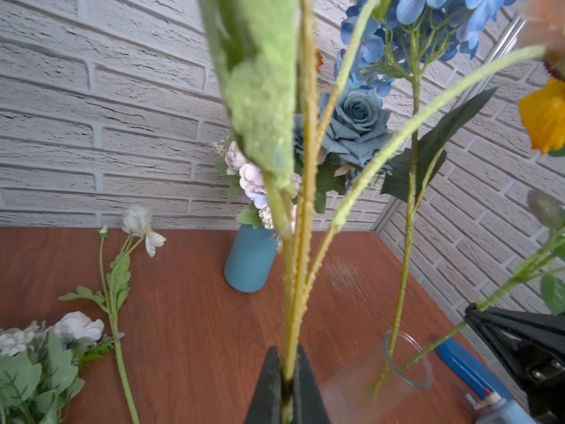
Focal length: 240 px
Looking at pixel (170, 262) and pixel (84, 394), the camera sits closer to pixel (84, 394).
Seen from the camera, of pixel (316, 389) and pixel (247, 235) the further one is pixel (247, 235).
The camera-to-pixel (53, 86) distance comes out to 38.8 centimetres.
